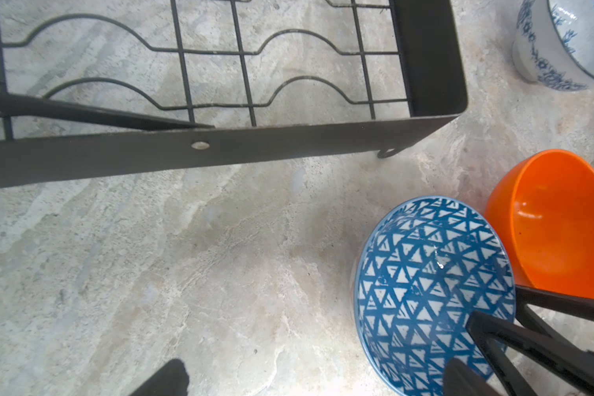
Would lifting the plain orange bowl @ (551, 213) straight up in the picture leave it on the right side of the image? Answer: Yes.
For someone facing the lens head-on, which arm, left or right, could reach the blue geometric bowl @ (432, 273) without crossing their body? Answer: Left.
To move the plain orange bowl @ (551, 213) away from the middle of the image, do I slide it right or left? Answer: Right.
